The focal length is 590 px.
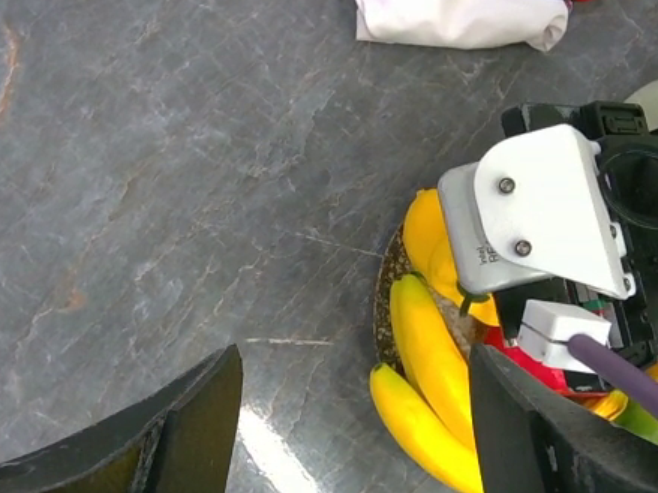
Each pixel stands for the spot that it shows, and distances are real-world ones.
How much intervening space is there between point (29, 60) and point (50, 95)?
3.2 centimetres

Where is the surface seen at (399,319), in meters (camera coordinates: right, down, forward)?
(0.050, 0.052, 0.408)

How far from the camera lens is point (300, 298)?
46.5 cm

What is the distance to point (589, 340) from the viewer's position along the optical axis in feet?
0.50

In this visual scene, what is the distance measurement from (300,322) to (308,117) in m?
0.17

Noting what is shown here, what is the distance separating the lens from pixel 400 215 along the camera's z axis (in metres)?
0.48

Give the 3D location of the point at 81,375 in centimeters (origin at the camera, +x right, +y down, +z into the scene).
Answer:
(-18.9, 9.9, 45.2)

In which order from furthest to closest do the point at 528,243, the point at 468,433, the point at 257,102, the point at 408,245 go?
the point at 257,102 > the point at 408,245 > the point at 468,433 > the point at 528,243

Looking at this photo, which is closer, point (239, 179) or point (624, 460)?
point (624, 460)

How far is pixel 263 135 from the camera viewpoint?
0.48 metres

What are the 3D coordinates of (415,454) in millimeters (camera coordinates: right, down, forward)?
(60, 144, 394)

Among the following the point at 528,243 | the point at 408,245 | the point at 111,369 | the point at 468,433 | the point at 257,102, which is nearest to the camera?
the point at 528,243

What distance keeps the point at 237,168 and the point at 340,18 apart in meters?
0.15

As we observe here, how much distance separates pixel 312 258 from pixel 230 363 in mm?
336

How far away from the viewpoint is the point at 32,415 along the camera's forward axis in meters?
0.45

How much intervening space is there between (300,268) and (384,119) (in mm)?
141

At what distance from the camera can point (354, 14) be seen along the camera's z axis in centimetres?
49.7

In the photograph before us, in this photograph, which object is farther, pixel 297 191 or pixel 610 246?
pixel 297 191

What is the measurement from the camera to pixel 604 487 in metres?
0.07

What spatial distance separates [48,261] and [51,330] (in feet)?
0.17

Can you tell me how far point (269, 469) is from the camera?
1.465 feet

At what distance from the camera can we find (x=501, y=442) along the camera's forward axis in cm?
11.5
